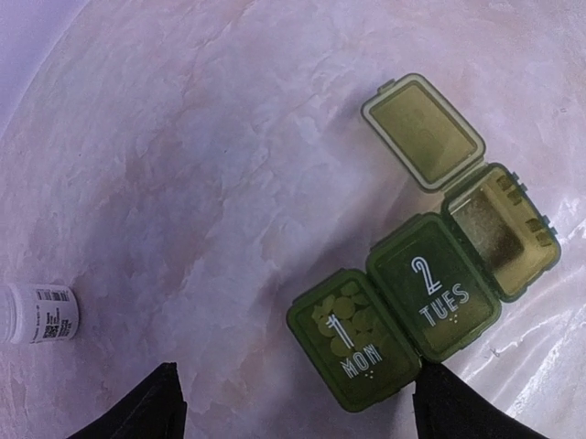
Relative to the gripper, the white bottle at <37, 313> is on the left.
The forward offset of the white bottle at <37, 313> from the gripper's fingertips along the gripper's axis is 2.7 centimeters.
